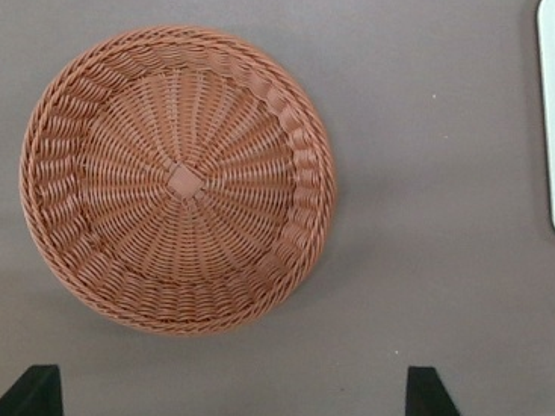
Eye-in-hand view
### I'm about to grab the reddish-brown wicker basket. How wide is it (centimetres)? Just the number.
29.0

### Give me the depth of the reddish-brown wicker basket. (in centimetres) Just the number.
58.3

